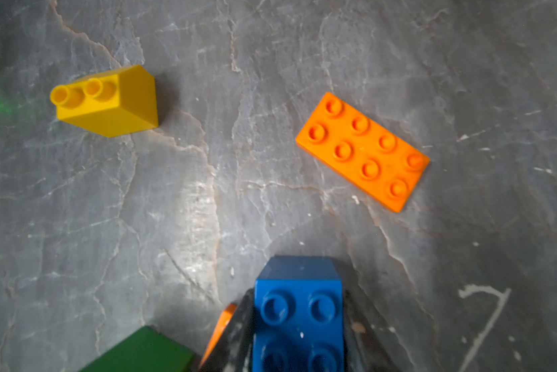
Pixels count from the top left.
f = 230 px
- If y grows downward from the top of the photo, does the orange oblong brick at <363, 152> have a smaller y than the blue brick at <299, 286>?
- Yes
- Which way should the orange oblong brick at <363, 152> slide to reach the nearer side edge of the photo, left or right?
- Right
